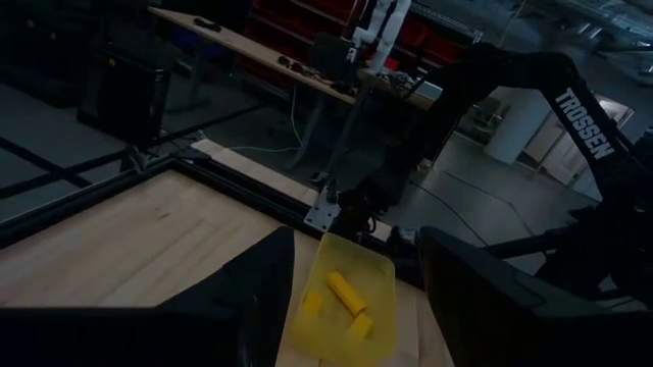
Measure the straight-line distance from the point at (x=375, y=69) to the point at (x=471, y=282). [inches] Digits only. 99.3
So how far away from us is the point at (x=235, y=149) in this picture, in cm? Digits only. 274.9
